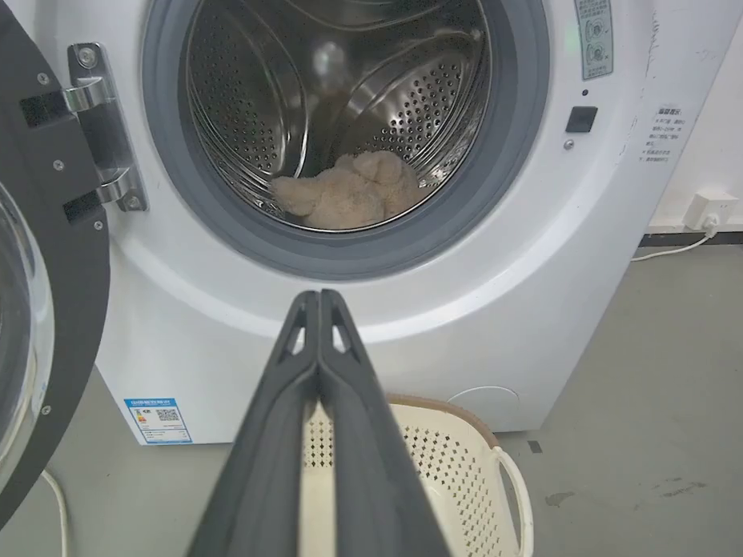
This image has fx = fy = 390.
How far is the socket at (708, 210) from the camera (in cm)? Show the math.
Physical size ~ 11.0 cm
Endpoints: (699, 230), (720, 189)
Apparent size = sqrt((720 - 699)**2 + (230 - 189)**2) = 46 px
Distance from the camera = focal length * physical size / apparent size = 390 * 11.0 / 46 = 93.3 cm
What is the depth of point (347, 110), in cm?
67.5
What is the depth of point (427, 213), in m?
0.440
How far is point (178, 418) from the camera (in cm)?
54.1
